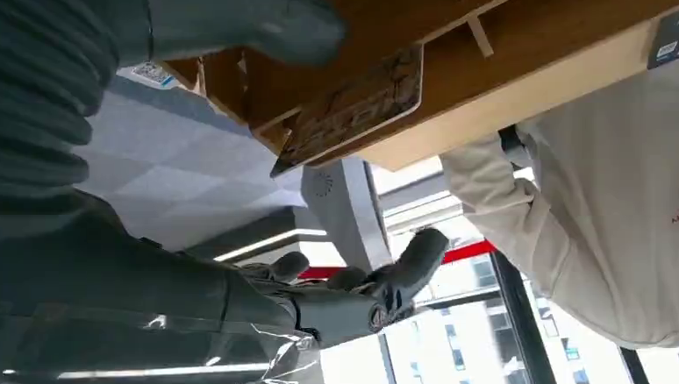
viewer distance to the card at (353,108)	0.4 feet
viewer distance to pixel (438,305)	11.7 feet
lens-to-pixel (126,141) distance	5.6 feet
